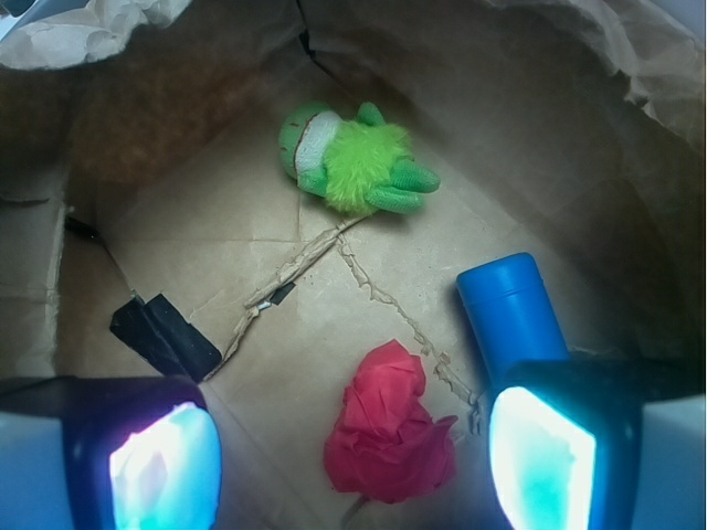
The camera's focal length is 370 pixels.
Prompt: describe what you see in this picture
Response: a gripper's two glowing fingers are over a brown paper-lined container holding a fuzzy green toy, a blue cylindrical object, a crumpled pinkish-red piece of material and some bits of black tape.

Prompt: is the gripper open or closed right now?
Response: it's open

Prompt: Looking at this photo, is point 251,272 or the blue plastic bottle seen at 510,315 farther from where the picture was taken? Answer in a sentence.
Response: Point 251,272 sits farther back.

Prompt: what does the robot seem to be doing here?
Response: it looks like it's reaching into a paper-lined container to pick something up.

